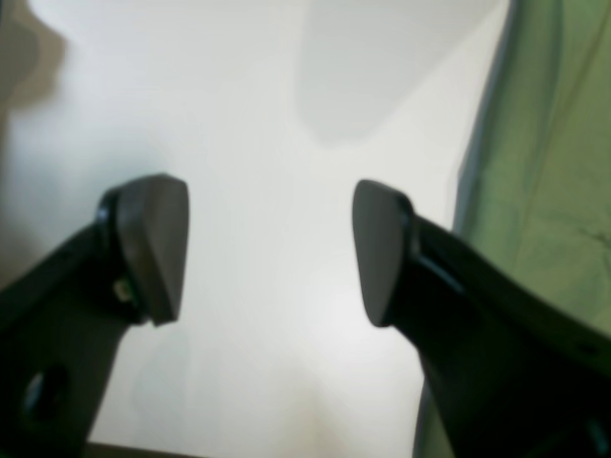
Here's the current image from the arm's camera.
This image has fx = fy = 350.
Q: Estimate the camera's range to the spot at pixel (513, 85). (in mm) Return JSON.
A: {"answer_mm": 298}
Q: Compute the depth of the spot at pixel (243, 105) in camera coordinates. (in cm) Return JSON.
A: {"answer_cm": 22.5}
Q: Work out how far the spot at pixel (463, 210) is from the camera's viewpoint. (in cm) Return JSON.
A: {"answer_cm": 27.1}
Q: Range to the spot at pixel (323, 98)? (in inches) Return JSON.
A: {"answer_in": 9.6}
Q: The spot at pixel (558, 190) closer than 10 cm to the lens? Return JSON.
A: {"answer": false}
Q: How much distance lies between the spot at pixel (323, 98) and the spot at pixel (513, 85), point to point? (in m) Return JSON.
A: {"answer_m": 0.166}
